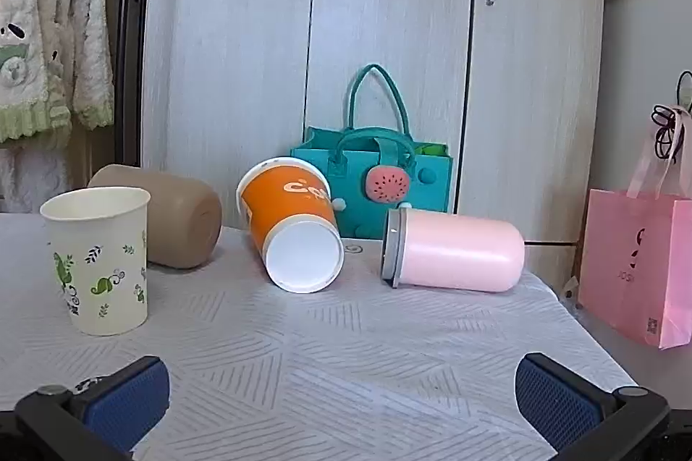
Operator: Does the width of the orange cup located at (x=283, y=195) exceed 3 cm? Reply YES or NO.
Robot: YES
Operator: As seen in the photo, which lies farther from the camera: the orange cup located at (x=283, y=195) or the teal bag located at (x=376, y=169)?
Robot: The teal bag
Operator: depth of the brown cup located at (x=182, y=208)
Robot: Approximately 40.4 cm
